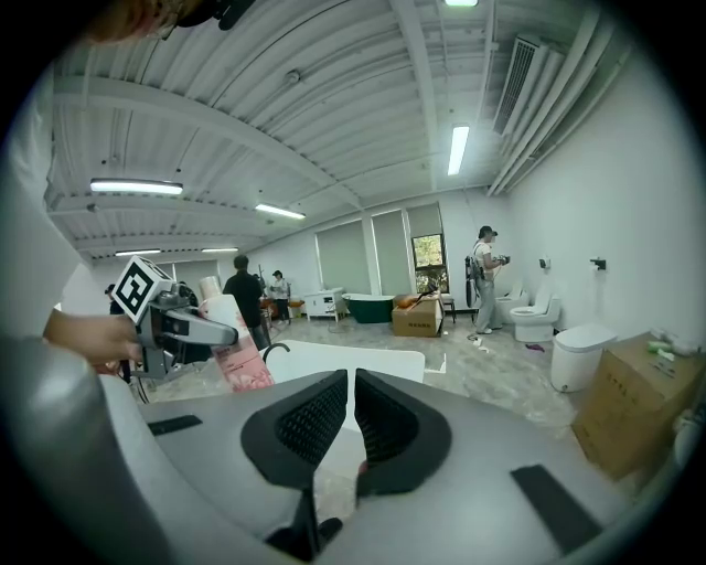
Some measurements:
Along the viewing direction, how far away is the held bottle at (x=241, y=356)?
around 20 centimeters
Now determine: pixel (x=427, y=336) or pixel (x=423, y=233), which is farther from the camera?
pixel (x=423, y=233)
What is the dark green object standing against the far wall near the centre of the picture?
It is a bathtub.
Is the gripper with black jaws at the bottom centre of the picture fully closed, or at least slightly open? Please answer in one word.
Open
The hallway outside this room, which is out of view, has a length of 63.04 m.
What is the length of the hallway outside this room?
63.04 m
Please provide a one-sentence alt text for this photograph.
A fisheye view from a gripper shows a bright white room with toilets, a bathtub, cardboard boxes and several people working.
